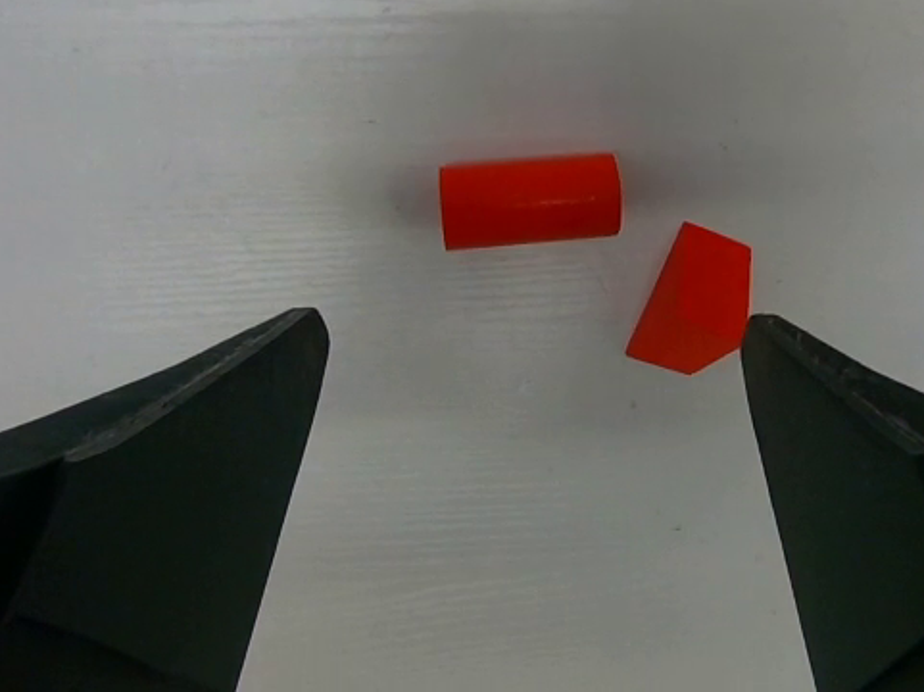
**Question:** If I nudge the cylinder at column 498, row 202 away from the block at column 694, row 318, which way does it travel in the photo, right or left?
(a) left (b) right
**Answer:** a

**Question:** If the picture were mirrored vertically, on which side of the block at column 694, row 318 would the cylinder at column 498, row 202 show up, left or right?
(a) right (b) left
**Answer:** b

